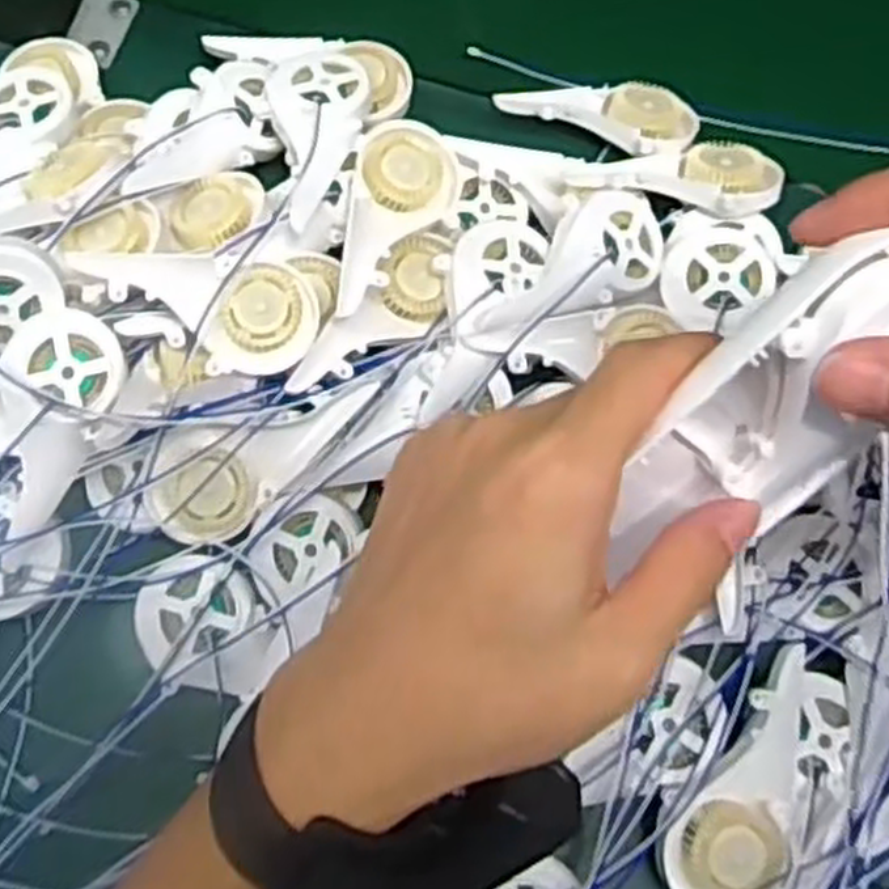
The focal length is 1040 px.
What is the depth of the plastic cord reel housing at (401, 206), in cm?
41.8
